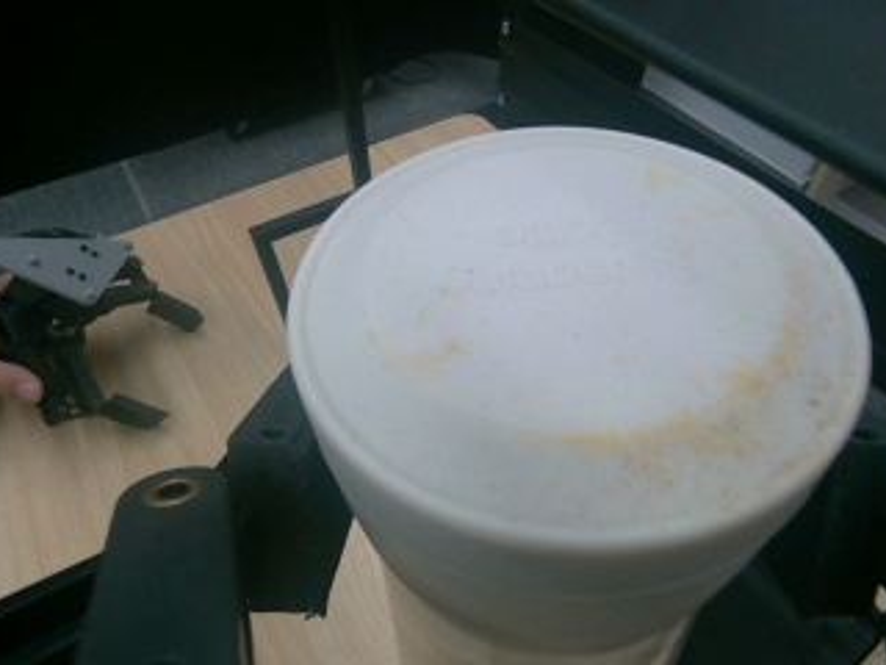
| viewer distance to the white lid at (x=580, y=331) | 0.06 m |
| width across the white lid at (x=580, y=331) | 0.06 m |
